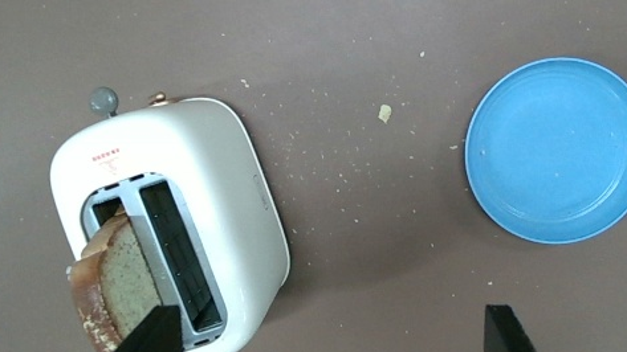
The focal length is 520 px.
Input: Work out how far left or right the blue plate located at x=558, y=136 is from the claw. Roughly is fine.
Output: right by 22 cm
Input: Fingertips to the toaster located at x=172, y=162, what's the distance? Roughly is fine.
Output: approx. 28 cm
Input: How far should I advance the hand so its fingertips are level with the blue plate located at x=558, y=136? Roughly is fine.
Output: approx. 39 cm
